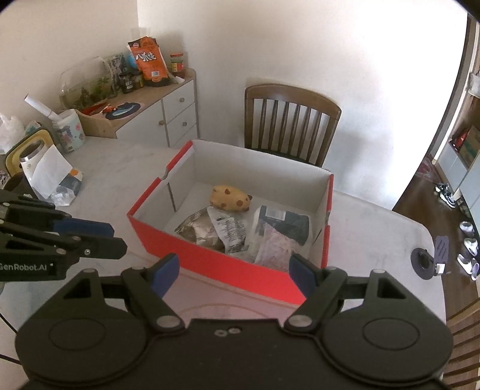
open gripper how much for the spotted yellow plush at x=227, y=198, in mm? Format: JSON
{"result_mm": 45}
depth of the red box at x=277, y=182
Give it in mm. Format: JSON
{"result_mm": 424}
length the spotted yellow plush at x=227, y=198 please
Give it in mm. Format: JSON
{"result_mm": 74}
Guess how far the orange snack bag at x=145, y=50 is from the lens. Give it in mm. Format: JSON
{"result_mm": 751}
